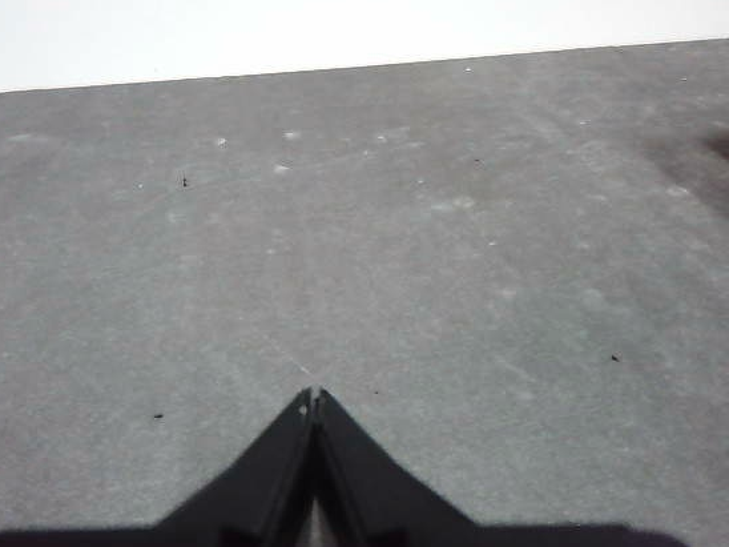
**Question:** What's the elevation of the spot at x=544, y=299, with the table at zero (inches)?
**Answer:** 0.0 in

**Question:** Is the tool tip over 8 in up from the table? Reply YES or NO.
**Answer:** NO

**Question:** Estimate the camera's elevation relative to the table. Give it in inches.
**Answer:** 7.9 in

